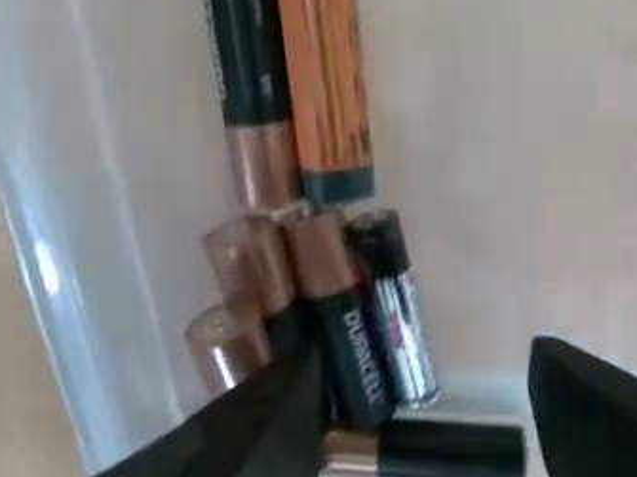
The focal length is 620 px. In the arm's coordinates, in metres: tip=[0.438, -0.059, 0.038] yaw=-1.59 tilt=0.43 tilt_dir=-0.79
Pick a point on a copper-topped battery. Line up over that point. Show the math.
Copper-topped battery: at (225, 335)
Where the gripper would land: (395, 356)
Offset right in the picture ≈ -0.034 m
Offset up in the picture ≈ 0.005 m
Picture right, in the arm's axes = (cos(yaw), sin(yaw)) = (cos(-1.59), sin(-1.59)) = (-0.019, -1.000)
Picture up, in the arm's axes = (-sin(yaw), cos(yaw)) = (1.000, -0.019)
Move = offset right × picture right + offset up × picture up = -0.034 × (-0.019, -1.000) + 0.005 × (1.000, -0.019) = (0.006, 0.034) m
Goal = tip + move = (0.438, -0.059) + (0.006, 0.034) = (0.444, -0.025) m
Distance to move = √(0.006² + 0.034²) = 0.035 m
Already lined up (within 0.02 m)? 0.035 ≥ 0.02, so no
